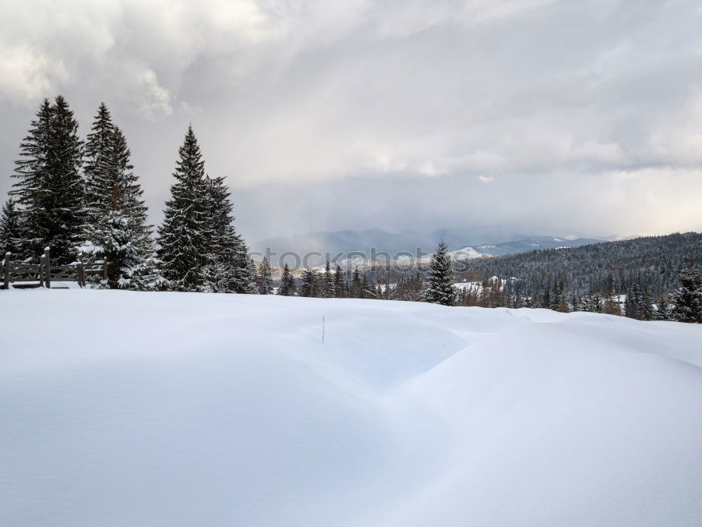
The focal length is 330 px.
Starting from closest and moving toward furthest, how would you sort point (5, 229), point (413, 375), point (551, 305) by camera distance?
point (413, 375) → point (5, 229) → point (551, 305)

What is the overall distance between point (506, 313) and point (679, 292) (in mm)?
26402

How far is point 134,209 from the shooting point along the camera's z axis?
75.6 feet

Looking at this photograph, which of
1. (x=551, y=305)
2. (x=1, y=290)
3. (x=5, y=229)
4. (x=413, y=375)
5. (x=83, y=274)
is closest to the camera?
(x=413, y=375)

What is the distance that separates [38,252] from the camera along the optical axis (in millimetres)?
22369

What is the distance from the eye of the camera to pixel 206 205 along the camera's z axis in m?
25.9

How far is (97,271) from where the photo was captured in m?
19.5

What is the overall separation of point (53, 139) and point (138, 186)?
601 centimetres

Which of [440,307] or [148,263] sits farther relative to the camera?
[148,263]

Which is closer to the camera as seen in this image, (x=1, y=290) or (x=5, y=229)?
(x=1, y=290)

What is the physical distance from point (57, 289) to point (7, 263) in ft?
6.40

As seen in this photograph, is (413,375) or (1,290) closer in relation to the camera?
(413,375)

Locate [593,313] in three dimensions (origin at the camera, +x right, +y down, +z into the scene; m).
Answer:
(9.12, 1.90, 12.92)

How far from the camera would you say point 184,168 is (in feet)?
84.6

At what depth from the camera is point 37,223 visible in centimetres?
2238

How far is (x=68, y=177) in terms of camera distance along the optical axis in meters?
23.7

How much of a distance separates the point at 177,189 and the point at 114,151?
20.1ft

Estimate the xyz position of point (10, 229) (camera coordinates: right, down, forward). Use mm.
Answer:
(-30436, -3024, 28532)

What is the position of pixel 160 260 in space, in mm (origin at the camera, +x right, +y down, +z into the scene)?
(-13324, -187, 22770)

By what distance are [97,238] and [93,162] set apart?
11516 mm

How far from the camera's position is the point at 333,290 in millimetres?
63348

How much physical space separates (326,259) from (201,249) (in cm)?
3276

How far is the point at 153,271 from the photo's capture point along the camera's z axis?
20.9 m
